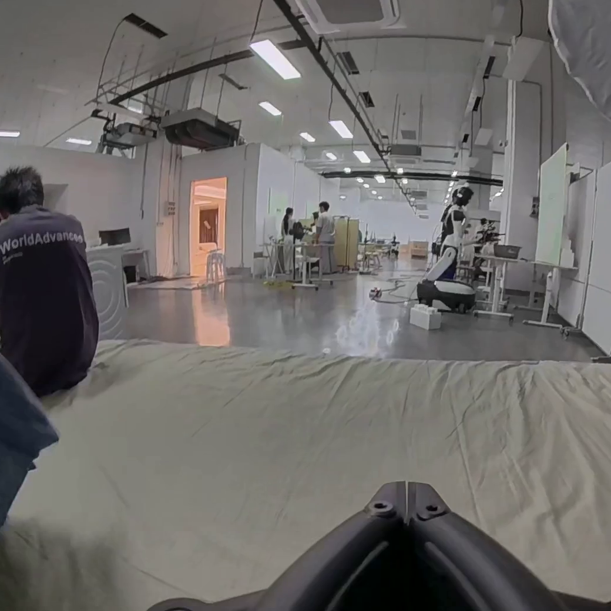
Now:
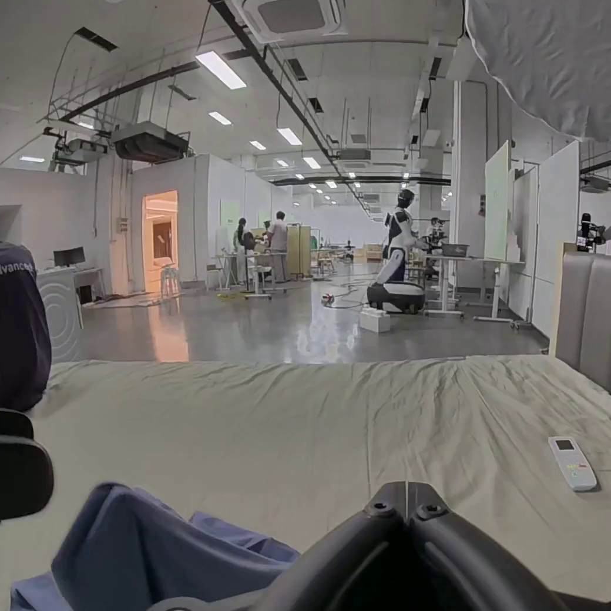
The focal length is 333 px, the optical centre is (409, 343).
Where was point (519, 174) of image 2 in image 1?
[574, 178]
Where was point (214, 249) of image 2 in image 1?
[262, 237]
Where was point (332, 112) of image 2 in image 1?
[383, 107]
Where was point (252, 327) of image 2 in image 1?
[296, 316]
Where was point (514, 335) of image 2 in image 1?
[564, 341]
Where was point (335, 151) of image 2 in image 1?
[385, 146]
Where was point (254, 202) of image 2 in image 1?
[302, 193]
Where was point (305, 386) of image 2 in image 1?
[381, 381]
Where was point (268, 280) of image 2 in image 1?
[314, 271]
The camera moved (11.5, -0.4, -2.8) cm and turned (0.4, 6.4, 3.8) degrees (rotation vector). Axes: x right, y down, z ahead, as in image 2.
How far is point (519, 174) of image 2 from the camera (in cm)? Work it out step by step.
Same point in image 1: (574, 178)
Lens distortion: too large to triangulate
Estimated depth ≈ 375.5 cm
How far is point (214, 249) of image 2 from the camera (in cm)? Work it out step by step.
Same point in image 1: (262, 237)
Lens distortion: too large to triangulate
Estimated depth ≈ 615.6 cm
